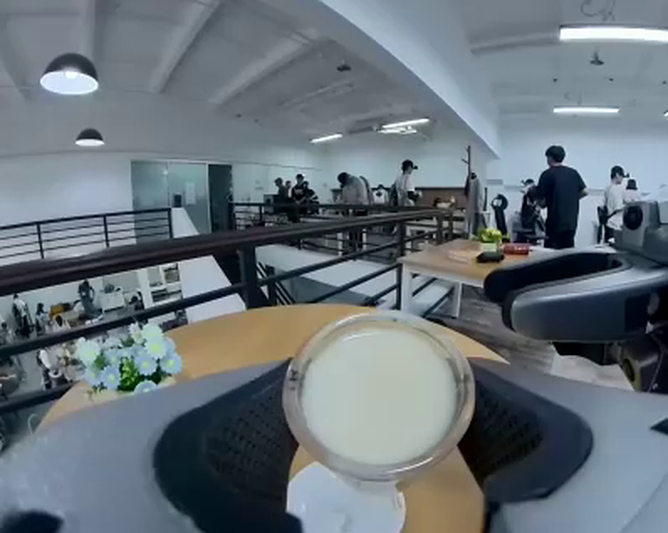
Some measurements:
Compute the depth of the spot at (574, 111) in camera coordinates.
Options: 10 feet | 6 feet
10 feet
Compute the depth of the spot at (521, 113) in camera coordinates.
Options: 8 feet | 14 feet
14 feet
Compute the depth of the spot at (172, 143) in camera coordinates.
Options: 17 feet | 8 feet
17 feet
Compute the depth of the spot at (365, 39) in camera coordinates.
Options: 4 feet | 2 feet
4 feet
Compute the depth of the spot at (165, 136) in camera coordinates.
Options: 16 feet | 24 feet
16 feet
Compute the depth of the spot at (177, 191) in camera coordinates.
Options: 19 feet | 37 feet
19 feet
